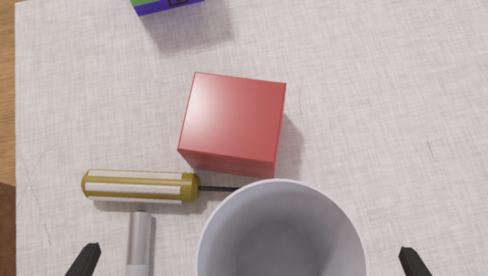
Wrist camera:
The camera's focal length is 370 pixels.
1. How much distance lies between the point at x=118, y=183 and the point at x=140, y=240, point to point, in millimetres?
39
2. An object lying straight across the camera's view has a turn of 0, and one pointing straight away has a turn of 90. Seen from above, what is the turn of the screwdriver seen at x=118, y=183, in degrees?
3
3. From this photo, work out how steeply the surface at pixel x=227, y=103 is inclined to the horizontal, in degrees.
0
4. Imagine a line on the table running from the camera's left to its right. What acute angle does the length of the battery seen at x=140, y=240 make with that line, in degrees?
89
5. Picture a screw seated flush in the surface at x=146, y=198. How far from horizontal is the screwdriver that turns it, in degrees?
37
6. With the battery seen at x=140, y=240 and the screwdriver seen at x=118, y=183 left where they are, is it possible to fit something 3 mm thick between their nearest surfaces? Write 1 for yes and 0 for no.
1
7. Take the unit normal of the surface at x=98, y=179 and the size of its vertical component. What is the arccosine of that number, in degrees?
8
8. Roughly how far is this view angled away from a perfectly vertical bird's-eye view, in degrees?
18
